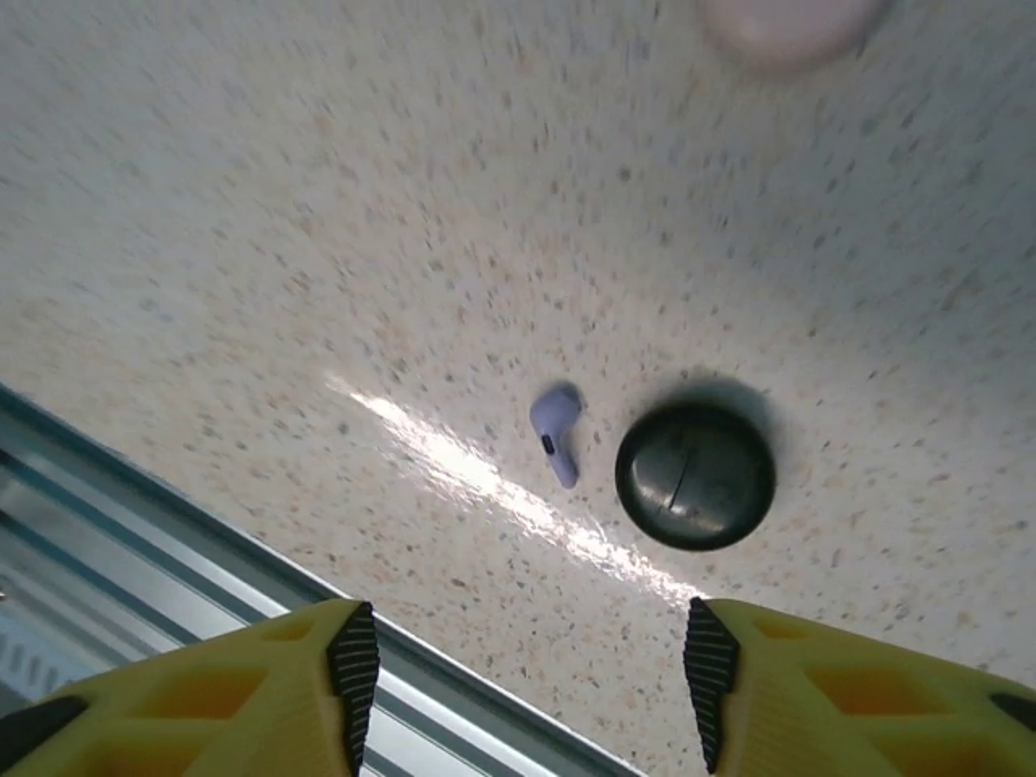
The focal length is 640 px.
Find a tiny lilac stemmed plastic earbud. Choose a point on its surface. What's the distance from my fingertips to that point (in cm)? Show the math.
Where the fingertips would meet: at (529, 630), depth ≈ 9.3 cm
Tiny lilac stemmed plastic earbud: at (556, 434), depth ≈ 21.2 cm
Ahead = object depth − fingertip depth = 21.2 − 9.3 = 11.9 cm
Right of the fingertips ≈ 1.0 cm
Down from the fingertips ≈ -2.1 cm
Straight-line distance = √(ahead² + right² + down²) = √(11.9² + 1.0² + (-2.1)²) = 12.1 cm
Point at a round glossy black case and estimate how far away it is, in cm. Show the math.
Position in the image: (695, 475)
Edges: (617, 476), (774, 476)
Size in pixels = 774 − 617 = 157 px
Actual size ≈ 4.7 cm
Depth = focal length × actual size ÷ size in pixels = 640 × 4.7 ÷ 157 = 19.2 cm
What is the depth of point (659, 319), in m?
0.21
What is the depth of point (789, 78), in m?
0.18
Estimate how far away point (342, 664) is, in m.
0.08
